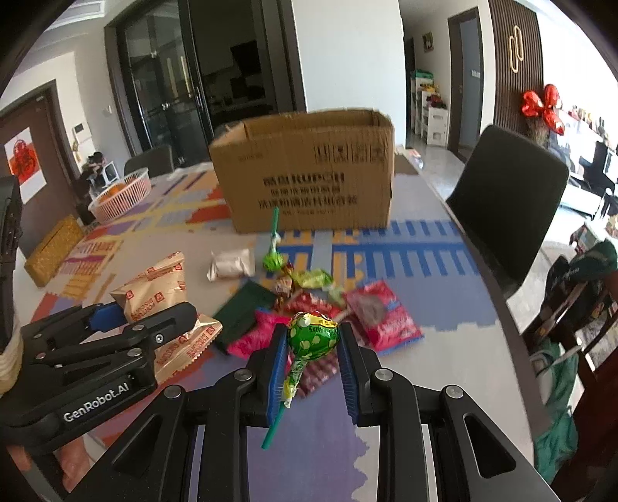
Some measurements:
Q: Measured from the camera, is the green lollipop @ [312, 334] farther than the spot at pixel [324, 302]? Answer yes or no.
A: No.
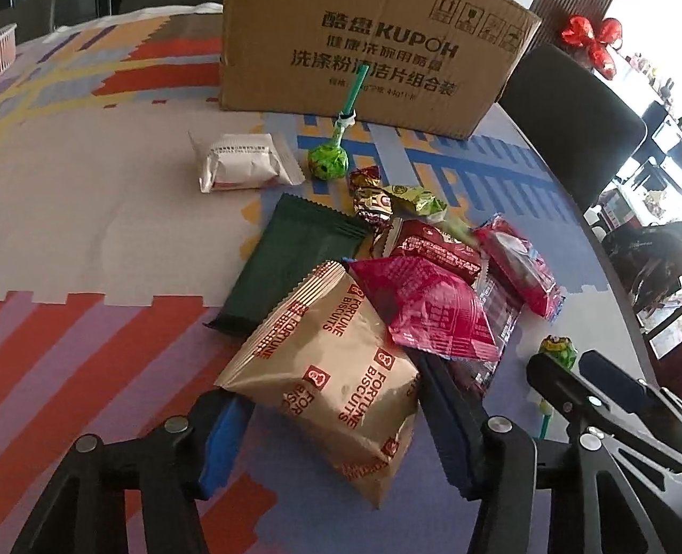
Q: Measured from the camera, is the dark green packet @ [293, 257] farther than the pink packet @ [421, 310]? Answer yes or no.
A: Yes.
